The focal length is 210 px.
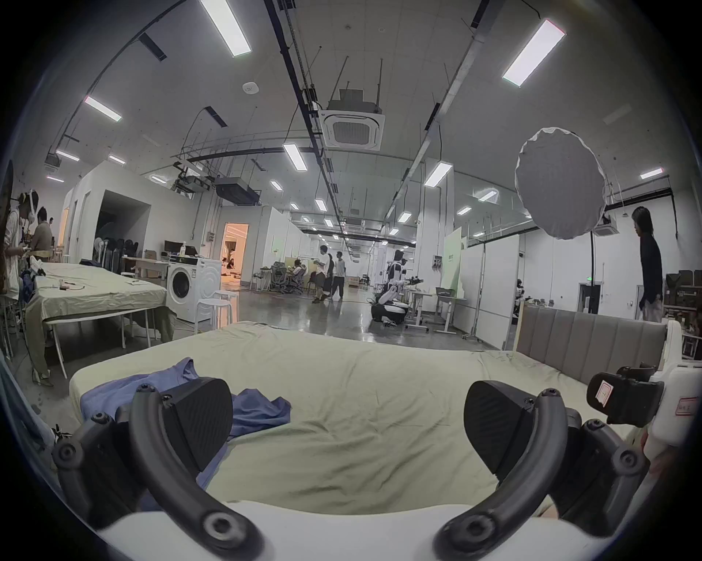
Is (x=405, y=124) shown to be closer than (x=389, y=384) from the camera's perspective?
No

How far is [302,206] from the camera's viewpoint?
868.2 centimetres

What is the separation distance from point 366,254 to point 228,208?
609.7 cm

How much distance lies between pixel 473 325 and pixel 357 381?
3606 millimetres

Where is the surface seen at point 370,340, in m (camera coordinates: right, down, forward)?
(0.294, 0.882, 3.004)

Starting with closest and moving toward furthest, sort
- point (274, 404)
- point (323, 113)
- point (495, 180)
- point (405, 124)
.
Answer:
point (274, 404)
point (323, 113)
point (405, 124)
point (495, 180)

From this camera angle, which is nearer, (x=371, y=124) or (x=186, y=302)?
(x=186, y=302)

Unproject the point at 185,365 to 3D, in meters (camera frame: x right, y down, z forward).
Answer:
(-0.520, 0.265, 0.480)

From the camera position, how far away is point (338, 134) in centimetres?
307.0

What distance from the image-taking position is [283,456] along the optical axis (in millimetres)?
304

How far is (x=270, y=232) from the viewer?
290.37 inches

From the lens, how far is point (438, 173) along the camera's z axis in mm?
4143

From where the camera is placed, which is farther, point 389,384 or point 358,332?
point 358,332

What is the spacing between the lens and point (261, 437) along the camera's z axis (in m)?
0.343

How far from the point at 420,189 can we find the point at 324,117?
18.124 ft

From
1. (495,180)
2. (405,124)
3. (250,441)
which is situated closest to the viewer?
(250,441)

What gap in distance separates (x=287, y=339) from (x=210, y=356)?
46.4 cm

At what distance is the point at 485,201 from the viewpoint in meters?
7.343

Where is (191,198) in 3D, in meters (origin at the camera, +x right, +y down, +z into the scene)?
(-6.134, -3.192, 6.030)

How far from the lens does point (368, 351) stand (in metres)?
1.076

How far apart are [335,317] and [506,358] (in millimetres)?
3594

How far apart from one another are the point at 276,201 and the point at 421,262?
22.114 ft

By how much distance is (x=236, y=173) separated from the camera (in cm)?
692.3
